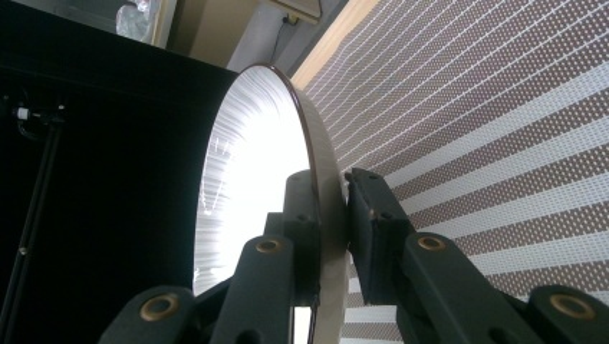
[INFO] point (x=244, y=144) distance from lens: 21.3 cm
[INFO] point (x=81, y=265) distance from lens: 108.4 cm
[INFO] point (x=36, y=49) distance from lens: 113.8 cm
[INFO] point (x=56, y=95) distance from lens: 122.7 cm
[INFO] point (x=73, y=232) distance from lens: 111.0 cm
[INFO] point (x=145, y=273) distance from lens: 119.4 cm
